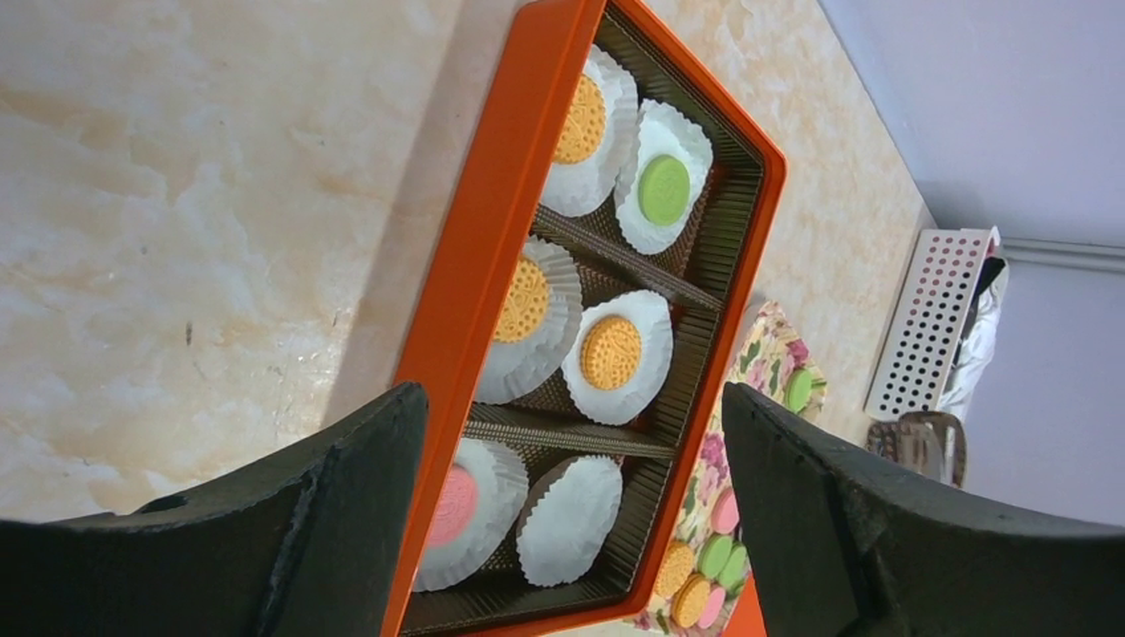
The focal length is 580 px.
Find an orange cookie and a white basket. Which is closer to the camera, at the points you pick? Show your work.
Orange cookie: at (584, 129), depth ≈ 31.3 cm
White basket: at (950, 251), depth ≈ 74.8 cm
Comparison: 31.3 < 74.8
Closer to the camera: orange cookie
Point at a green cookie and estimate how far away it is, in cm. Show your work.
Location: (666, 185)
Opposite edges: (663, 155), (663, 226)
Span in pixels = 226 - 155 = 71 px
True span ≈ 4.6 cm
Depth = focal length · true span / span in pixels = 580 · 4.6 / 71 = 37.6 cm
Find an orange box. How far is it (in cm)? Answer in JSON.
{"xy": [709, 258], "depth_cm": 40.8}
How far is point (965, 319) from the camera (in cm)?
72.0
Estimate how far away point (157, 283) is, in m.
0.208
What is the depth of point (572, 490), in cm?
37.8
